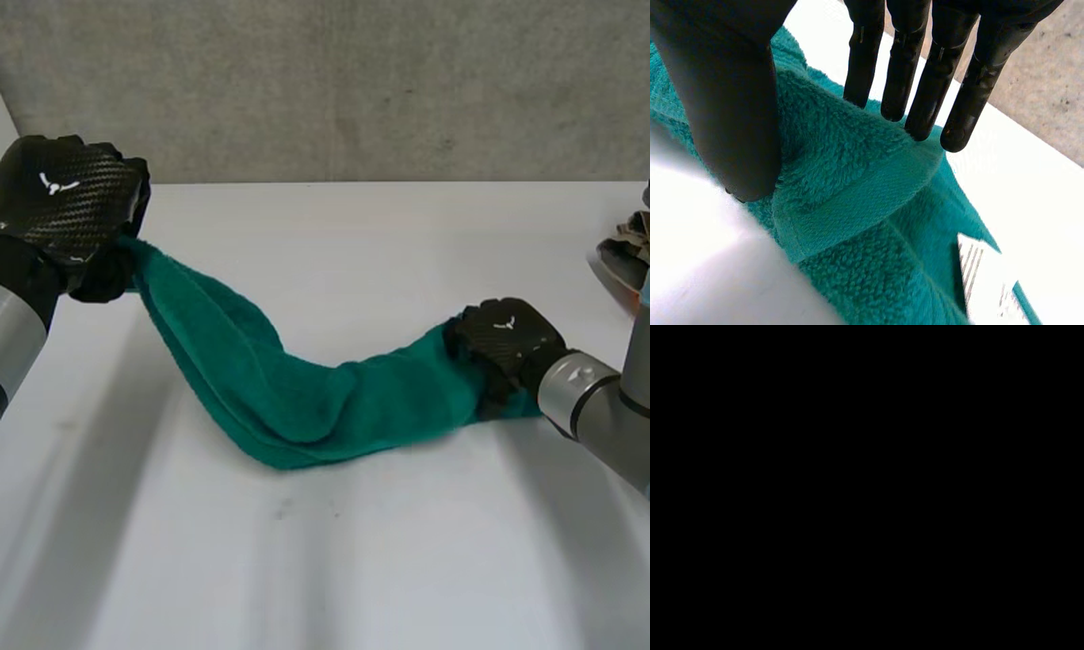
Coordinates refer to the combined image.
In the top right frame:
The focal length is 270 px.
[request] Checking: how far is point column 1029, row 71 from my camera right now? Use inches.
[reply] approximately 20.3 inches
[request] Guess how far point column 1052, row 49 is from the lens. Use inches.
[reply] approximately 19.1 inches
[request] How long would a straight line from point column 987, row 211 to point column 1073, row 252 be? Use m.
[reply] approximately 0.081 metres
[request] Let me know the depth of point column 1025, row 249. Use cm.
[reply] approximately 18.6 centimetres
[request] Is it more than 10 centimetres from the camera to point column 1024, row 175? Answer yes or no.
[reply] yes
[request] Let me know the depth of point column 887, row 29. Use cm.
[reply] approximately 69.9 centimetres
